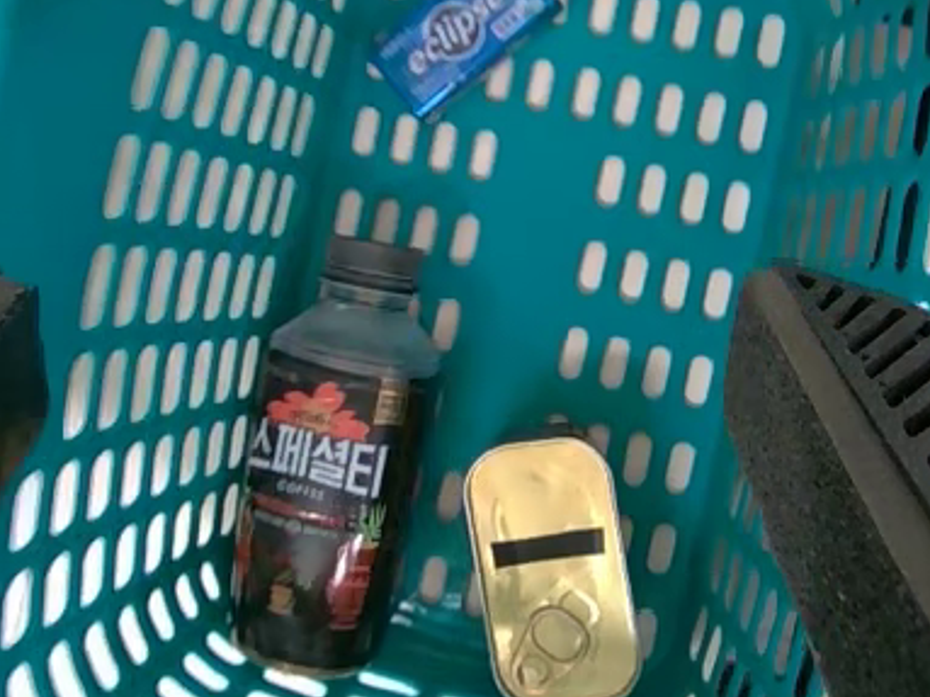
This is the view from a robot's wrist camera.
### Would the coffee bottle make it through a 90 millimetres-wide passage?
yes

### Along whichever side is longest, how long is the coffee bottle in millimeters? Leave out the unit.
161

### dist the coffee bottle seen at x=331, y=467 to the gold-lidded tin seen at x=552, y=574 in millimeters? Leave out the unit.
93

